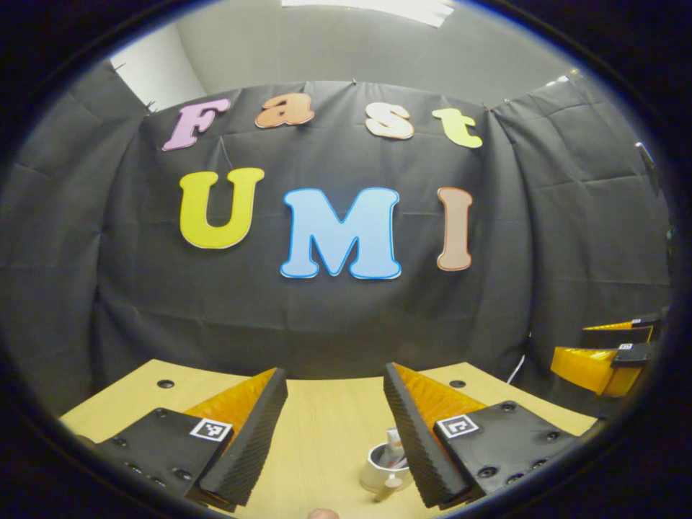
1. Now find how far the pale wooden desktop at (320, 440) is from the point at (263, 205).
about 69 cm
2. Between the pale wooden desktop at (320, 440) and the point at (415, 129), which is nearer the lens?
the pale wooden desktop at (320, 440)
3. Depth of the point at (243, 189) from the viewer?
about 61 cm
4. How far would I have to move to get from the point at (347, 424) to the point at (415, 129) in a straight line?
about 102 cm
5. Of the two, the point at (258, 157) and the point at (347, 424), which is closest to the camera?
the point at (347, 424)
6. For this image, determine the depth of the point at (365, 373).
about 64 cm
